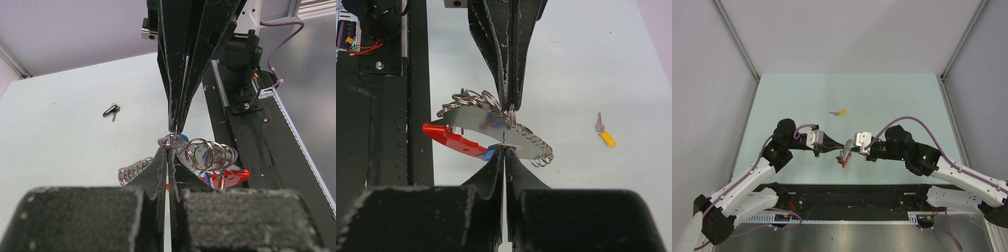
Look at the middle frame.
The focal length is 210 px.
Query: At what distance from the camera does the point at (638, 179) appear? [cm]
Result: About 48.3 cm from the camera.
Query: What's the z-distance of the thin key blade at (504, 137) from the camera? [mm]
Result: The camera is 177 mm from the thin key blade at (504, 137).
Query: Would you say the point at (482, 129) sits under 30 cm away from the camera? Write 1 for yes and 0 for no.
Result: 1
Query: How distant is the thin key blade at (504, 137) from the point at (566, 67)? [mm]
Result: About 413 mm, straight-line.
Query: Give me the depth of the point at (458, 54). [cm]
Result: 45.0 cm.
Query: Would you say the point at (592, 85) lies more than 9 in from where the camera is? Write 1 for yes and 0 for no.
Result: 1
